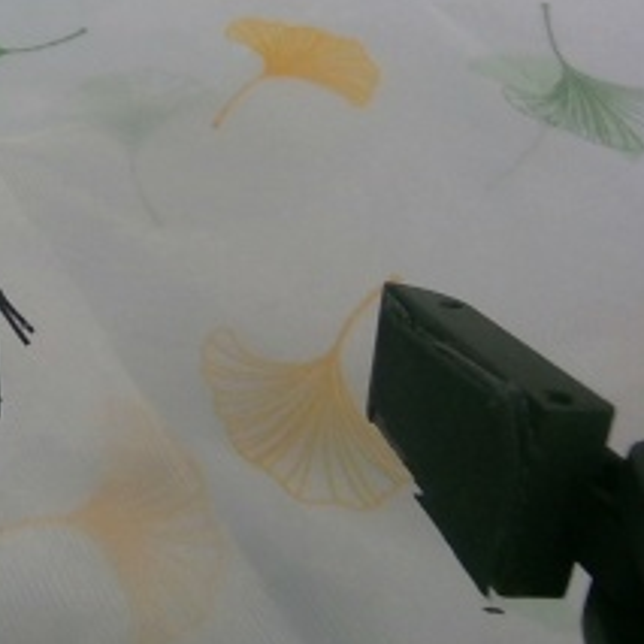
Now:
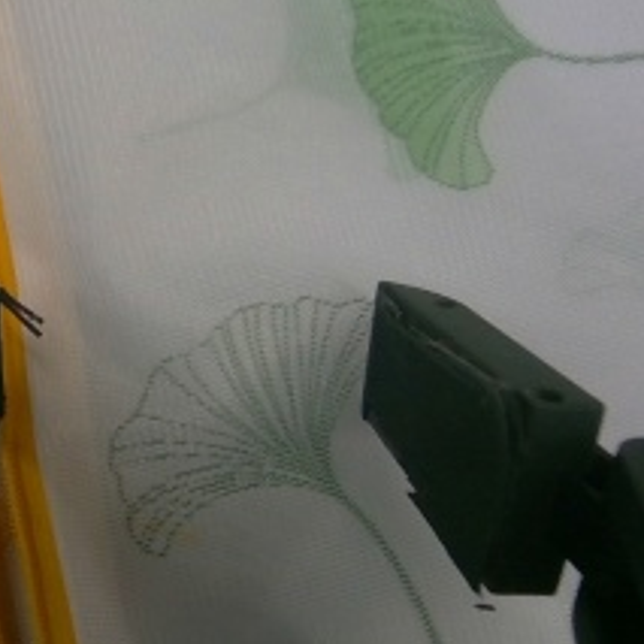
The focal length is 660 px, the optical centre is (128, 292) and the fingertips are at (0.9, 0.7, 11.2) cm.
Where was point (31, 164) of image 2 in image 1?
out of view
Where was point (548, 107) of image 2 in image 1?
[17, 69]
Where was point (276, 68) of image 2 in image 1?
out of view
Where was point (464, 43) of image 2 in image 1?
out of view
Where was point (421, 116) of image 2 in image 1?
out of view
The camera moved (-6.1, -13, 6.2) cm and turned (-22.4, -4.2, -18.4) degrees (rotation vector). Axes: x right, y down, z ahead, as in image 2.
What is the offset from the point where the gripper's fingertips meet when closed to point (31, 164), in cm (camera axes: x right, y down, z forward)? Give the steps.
In image 1: out of view, so can't triangulate
Depth ≈ 11.9 cm
Right of the camera = (x - centre x) × depth / focal length = (31 - 128) × 11.9 / 660 = -1.7 cm
Down from the camera = (y - centre y) × depth / focal length = (164 - 292) × 11.9 / 660 = -2.3 cm
From the fingertips = (right, down, depth) - fingertips = (-1.7, -2.3, 11.9) - (0.9, 0.7, 11.2) = (-2.6, -3.0, 0.7) cm
Between the fingers? no
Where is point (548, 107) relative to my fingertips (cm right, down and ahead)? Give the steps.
In image 1: (17, 69)
Lens distortion: small
With the camera's turn undone = (17, 69) rotated by (22.4, 4.2, 18.4) degrees = (187, -300)
Shift in y = -300 - 107 = -407 px
Pixels from centre = -300 - 292 = -592 px
Depth = (focal length × move down - pixels from centre × move ahead) / shift = (660 × (-13) - (-592) × 6.2) / (-407) = (-8580 - (-3670.4)) / (-407) = -4909.6 / (-407) = 12.1 cm
Right of the camera = (x - centre x) × depth / focal length = (548 - 128) × 12.1 / 660 = 7.7 cm
Down from the camera = (y - centre y) × depth / focal length = (107 - 292) × 12.1 / 660 = -3.4 cm
From the fingertips = (right, down, depth) - fingertips = (7.7, -3.4, 12.1) - (0.9, 0.7, 11.2) = (6.8, -4.1, 0.9) cm
Between the fingers? no
